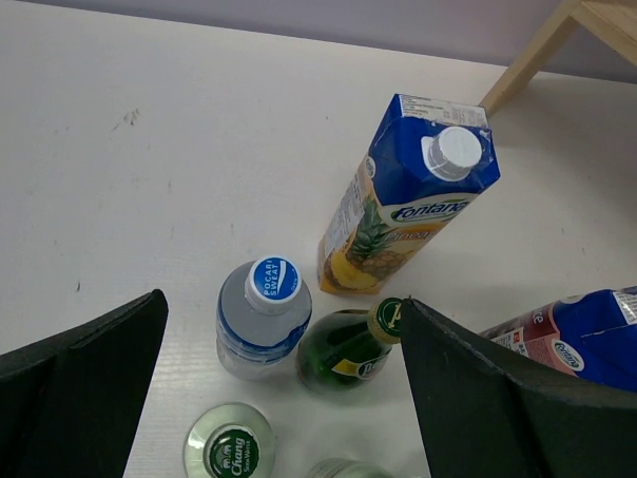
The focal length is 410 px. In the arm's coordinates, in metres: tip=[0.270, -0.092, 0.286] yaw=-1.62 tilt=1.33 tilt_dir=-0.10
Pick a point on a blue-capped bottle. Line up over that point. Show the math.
Blue-capped bottle: pixel (265, 298)
Going straight down, the gripper lands at: (232, 395)
Gap right in the picture ≈ 0.002 m
Gap up in the picture ≈ 0.026 m
Picture right, in the arm's axes = (cos(yaw), sin(yaw)) = (cos(-1.62), sin(-1.62)) = (-0.049, -0.999)
Picture up, in the arm's axes = (-sin(yaw), cos(yaw)) = (0.999, -0.049)
Move = gap right × picture right + gap up × picture up = 0.002 × (-0.049, -0.999) + 0.026 × (0.999, -0.049) = (0.026, -0.003) m
Target = tip + move = (0.270, -0.092) + (0.026, -0.003) = (0.296, -0.095) m
Length of the move = √(0.026² + (-0.003)²) = 0.026 m
Lined up already (within 0.02 m)? 0.026 ≥ 0.02, so no
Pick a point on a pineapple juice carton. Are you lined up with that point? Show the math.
Pineapple juice carton: pixel (429, 160)
Going straight down, the gripper lands at: (232, 395)
Gap right in the picture ≈ 0.096 m
Gap up in the picture ≈ 0.115 m
Picture right, in the arm's axes = (cos(yaw), sin(yaw)) = (cos(-1.62), sin(-1.62)) = (-0.049, -0.999)
Picture up, in the arm's axes = (-sin(yaw), cos(yaw)) = (0.999, -0.049)
Move = gap right × picture right + gap up × picture up = 0.096 × (-0.049, -0.999) + 0.115 × (0.999, -0.049) = (0.110, -0.102) m
Target = tip + move = (0.270, -0.092) + (0.110, -0.102) = (0.380, -0.194) m
Length of the move = √(0.110² + (-0.102)²) = 0.150 m
Lined up (within 0.02 m)? 0.150 ≥ 0.02, so no
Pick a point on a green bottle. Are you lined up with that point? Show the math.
Green bottle: pixel (343, 352)
Going straight down, the gripper lands at: (232, 395)
Gap right in the picture ≈ 0.071 m
Gap up in the picture ≈ 0.019 m
Picture right, in the arm's axes = (cos(yaw), sin(yaw)) = (cos(-1.62), sin(-1.62)) = (-0.049, -0.999)
Picture up, in the arm's axes = (-sin(yaw), cos(yaw)) = (0.999, -0.049)
Move = gap right × picture right + gap up × picture up = 0.071 × (-0.049, -0.999) + 0.019 × (0.999, -0.049) = (0.016, -0.072) m
Target = tip + move = (0.270, -0.092) + (0.016, -0.072) = (0.286, -0.164) m
Length of the move = √(0.016² + (-0.072)²) = 0.074 m
Lined up (within 0.02 m)? 0.074 ≥ 0.02, so no
